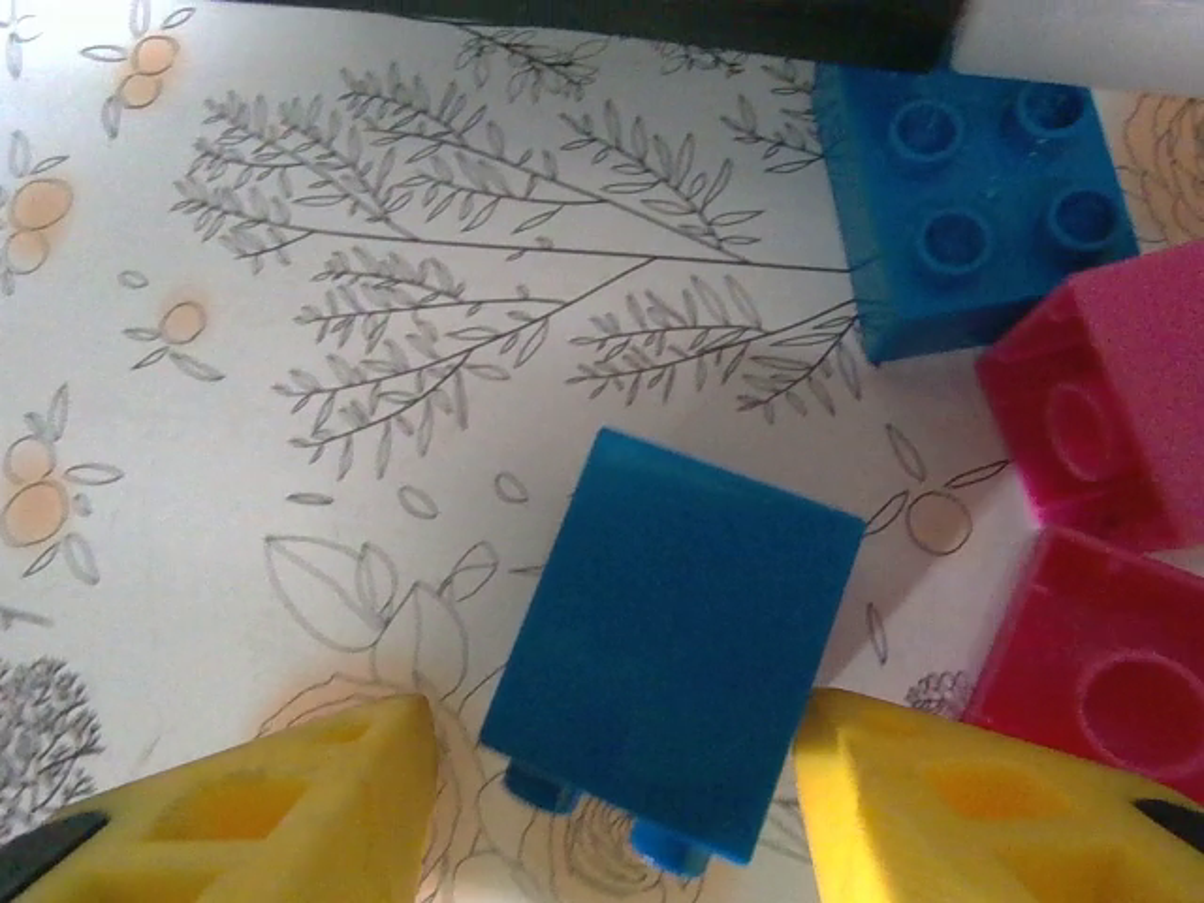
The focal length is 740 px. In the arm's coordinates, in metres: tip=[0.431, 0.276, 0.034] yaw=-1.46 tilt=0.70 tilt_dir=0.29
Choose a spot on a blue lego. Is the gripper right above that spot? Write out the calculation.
Blue lego: pixel (659, 676)
Where the gripper would land: (616, 730)
Offset right in the picture ≈ 0.007 m
Offset up in the picture ≈ 0.008 m
Picture right, in the arm's axes = (cos(yaw), sin(yaw)) = (cos(-1.46), sin(-1.46)) = (0.111, -0.994)
Picture up, in the arm's axes = (-sin(yaw), cos(yaw)) = (0.994, 0.111)
Move = offset right × picture right + offset up × picture up = 0.007 × (0.111, -0.994) + 0.008 × (0.994, 0.111) = (0.009, -0.006) m
Target = tip + move = (0.431, 0.276) + (0.009, -0.006) = (0.440, 0.270) m
Distance to move = √(0.009² + (-0.006)²) = 0.011 m
Lined up (within 0.02 m)? 0.011 < 0.02, so yes
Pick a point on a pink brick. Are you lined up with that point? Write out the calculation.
Pink brick: pixel (1093, 386)
Where the gripper would land: (616, 730)
Offset right in the picture ≈ 0.058 m
Offset up in the picture ≈ 0.039 m
Picture right, in the arm's axes = (cos(yaw), sin(yaw)) = (cos(-1.46), sin(-1.46)) = (0.111, -0.994)
Picture up, in the arm's axes = (-sin(yaw), cos(yaw)) = (0.994, 0.111)
Move = offset right × picture right + offset up × picture up = 0.058 × (0.111, -0.994) + 0.039 × (0.994, 0.111) = (0.045, -0.053) m
Target = tip + move = (0.431, 0.276) + (0.045, -0.053) = (0.476, 0.223) m
Distance to move = √(0.045² + (-0.053)²) = 0.070 m
Lined up (within 0.02 m)? 0.070 ≥ 0.02, so no
